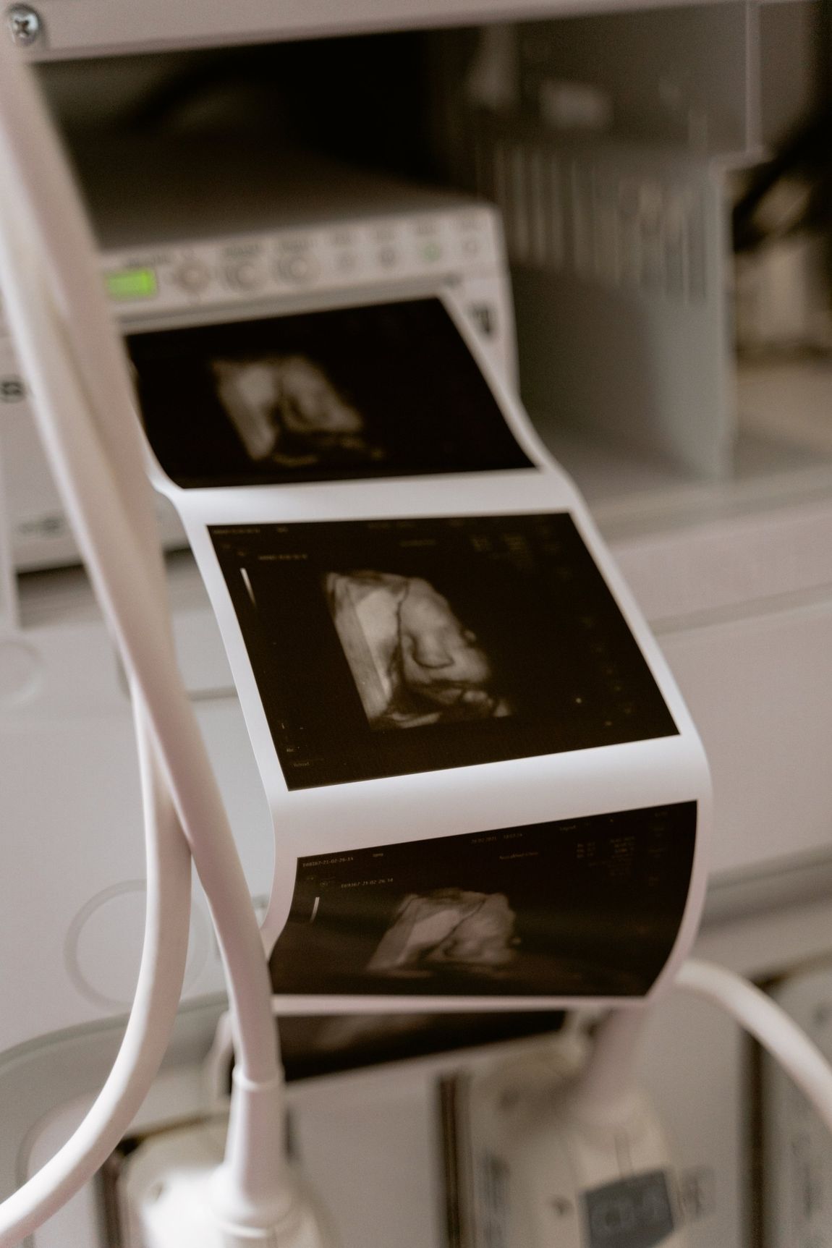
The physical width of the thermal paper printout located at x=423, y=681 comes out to 0.099 metres.
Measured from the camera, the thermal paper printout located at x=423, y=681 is 0.471 metres away.
